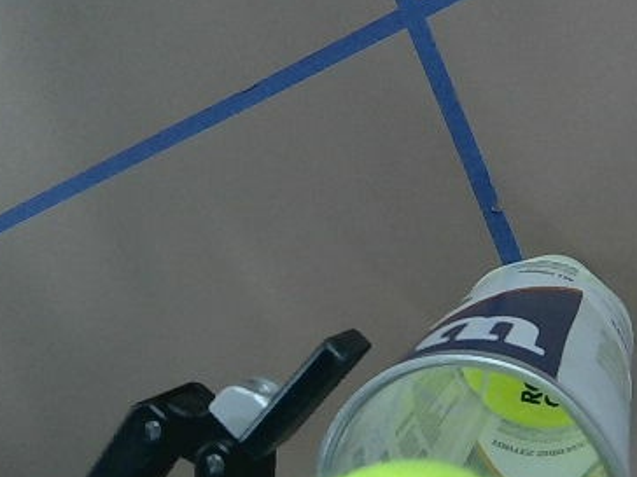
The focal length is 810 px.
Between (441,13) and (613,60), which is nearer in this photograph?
(613,60)

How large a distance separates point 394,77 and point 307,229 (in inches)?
3.51

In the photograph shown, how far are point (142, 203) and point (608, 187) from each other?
245 millimetres

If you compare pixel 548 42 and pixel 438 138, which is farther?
pixel 438 138

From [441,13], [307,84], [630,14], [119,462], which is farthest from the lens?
[307,84]

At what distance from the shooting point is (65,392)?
0.485 m

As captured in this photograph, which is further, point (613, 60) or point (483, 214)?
point (483, 214)

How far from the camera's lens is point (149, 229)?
45.1cm

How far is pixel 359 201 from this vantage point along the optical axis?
40.6cm

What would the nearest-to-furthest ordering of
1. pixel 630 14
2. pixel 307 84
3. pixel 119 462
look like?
pixel 119 462, pixel 630 14, pixel 307 84

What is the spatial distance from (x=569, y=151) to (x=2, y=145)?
32.1 centimetres

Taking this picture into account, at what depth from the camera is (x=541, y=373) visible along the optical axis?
191mm

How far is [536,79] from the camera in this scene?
1.209 feet

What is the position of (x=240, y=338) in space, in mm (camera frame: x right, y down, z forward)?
(-42, 54, 439)

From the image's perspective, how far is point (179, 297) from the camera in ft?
1.475

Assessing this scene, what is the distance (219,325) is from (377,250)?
10.0 centimetres

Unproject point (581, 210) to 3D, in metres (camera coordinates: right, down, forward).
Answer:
(0.121, -0.013, 0.369)

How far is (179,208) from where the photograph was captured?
443 millimetres

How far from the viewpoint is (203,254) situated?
0.441 meters

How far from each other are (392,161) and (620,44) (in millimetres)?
116

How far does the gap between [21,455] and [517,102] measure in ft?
1.191

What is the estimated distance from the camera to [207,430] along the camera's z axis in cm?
20.1

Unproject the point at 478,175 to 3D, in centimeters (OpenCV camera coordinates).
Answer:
(7.6, -3.0, 38.3)
